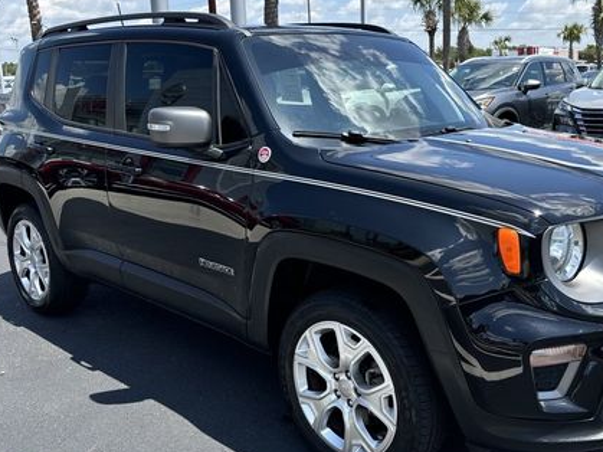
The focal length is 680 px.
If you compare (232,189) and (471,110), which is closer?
(232,189)

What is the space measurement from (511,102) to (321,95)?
8212 millimetres

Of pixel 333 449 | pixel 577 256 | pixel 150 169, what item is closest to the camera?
pixel 577 256

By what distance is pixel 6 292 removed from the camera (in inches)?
217

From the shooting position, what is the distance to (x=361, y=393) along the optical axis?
2703 millimetres

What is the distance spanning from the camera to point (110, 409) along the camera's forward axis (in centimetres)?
356

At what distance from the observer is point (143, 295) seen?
3856 millimetres

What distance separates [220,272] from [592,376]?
172 cm

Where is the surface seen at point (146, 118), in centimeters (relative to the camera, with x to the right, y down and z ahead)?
(-82, -57, 367)

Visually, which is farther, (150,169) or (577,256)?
(150,169)

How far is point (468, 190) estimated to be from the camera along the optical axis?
2.40 meters

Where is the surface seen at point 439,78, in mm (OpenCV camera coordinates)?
(820, -876, 3988)

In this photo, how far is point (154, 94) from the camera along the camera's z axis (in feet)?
12.0

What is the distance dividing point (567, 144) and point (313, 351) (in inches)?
61.4

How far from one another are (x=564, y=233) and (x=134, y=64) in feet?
8.28

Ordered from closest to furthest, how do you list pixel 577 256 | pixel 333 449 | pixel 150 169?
pixel 577 256
pixel 333 449
pixel 150 169

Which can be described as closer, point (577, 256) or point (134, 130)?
point (577, 256)

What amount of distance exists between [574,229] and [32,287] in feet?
12.6

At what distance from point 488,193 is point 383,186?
395 millimetres

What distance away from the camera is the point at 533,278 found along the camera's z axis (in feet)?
7.34

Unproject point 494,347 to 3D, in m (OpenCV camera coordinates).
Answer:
(0.65, 0.41, 2.25)

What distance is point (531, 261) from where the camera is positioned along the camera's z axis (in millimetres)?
2230

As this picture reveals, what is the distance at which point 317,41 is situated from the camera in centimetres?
359
